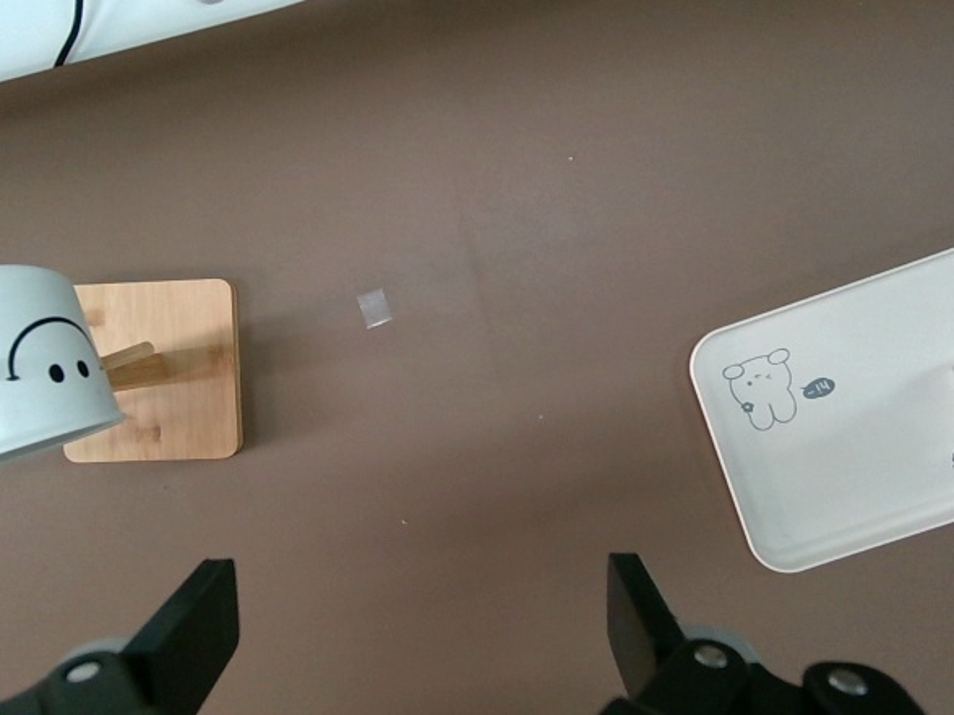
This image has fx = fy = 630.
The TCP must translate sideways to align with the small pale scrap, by 7.4 centimeters to the left.
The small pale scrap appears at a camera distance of 56.2 centimeters.
